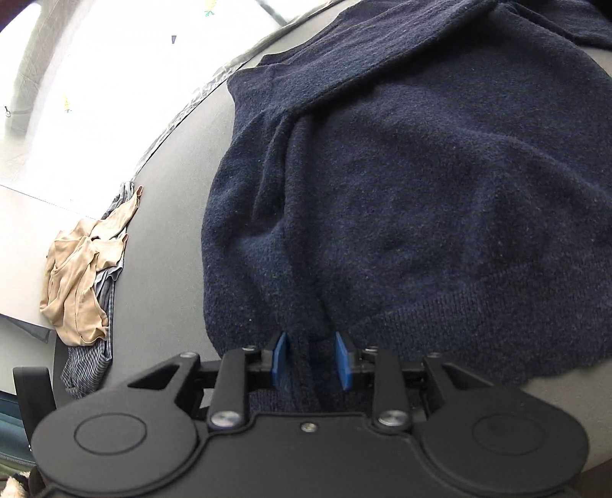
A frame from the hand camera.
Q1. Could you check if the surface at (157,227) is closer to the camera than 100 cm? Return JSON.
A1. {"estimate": true}

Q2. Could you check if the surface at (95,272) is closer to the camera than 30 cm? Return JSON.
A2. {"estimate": false}

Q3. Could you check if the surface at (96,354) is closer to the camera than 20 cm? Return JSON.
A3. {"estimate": false}

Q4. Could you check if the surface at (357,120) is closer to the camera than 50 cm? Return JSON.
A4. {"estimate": true}

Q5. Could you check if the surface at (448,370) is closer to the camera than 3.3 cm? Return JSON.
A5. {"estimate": false}

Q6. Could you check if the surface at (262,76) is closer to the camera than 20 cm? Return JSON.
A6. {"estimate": false}

